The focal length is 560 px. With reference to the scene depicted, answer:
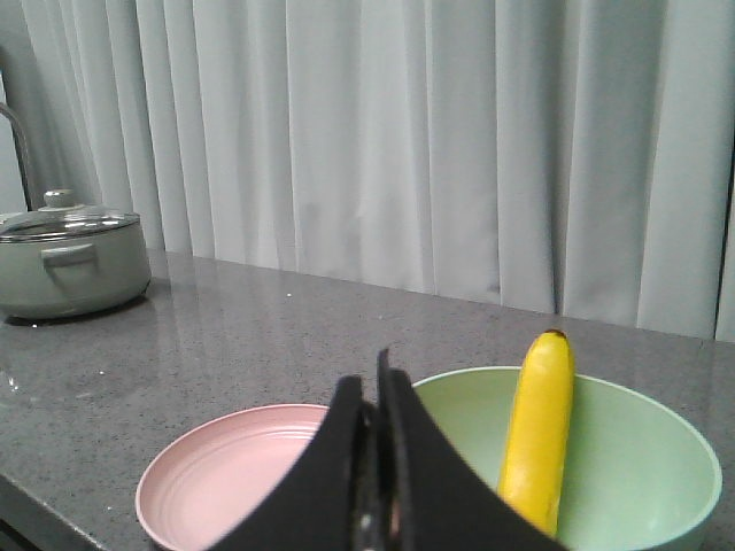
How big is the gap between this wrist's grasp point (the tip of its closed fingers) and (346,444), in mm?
32

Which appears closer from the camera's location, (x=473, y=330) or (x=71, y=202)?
(x=473, y=330)

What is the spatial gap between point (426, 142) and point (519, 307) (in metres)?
0.292

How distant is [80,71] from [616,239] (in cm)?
129.4

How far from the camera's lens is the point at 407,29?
857 millimetres

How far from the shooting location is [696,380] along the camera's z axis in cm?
61.5

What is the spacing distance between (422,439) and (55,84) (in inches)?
70.51

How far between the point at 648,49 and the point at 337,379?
55.1cm

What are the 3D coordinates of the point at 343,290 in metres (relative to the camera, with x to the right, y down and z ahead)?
(-0.036, 0.051, 1.001)

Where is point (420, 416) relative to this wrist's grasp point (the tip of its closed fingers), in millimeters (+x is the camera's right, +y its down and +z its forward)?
(6, -7, -23)

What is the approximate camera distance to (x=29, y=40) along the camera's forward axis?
5.252 feet

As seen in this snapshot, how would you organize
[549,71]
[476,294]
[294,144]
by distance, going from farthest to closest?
[294,144] → [476,294] → [549,71]

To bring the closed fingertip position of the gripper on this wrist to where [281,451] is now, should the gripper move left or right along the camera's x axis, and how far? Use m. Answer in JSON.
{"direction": "left", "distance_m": 0.077}

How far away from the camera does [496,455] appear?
430 millimetres

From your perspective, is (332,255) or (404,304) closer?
(404,304)

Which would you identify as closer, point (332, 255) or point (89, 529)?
point (89, 529)

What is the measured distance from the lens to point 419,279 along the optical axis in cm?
96.6

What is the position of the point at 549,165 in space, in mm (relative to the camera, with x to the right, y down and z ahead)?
(260, -135, 796)

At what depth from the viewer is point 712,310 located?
0.717 m

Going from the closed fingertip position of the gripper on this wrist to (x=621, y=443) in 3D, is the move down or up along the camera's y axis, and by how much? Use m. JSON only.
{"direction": "down", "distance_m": 0.093}

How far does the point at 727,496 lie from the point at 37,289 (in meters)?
0.891

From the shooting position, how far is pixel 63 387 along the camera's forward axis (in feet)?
2.197

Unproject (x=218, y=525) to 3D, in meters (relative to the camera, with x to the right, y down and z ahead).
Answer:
(-0.107, 0.194, 0.420)

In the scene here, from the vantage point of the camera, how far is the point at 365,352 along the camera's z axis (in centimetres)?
72.5

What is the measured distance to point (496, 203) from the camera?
0.847 meters

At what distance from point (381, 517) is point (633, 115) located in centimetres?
74.6

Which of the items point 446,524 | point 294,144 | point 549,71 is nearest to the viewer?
point 446,524
